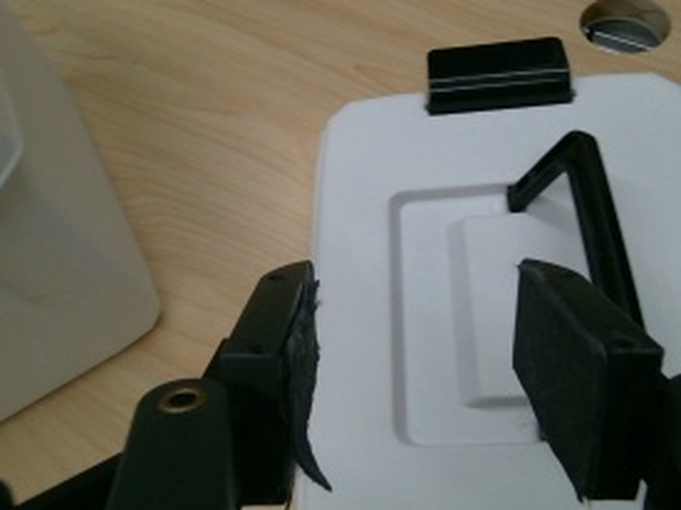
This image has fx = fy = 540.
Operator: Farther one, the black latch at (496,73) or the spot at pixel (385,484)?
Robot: The black latch at (496,73)
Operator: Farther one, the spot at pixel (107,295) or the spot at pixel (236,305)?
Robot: The spot at pixel (236,305)
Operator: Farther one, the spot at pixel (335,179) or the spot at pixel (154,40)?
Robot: The spot at pixel (154,40)
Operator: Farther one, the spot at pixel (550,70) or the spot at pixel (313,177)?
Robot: The spot at pixel (313,177)
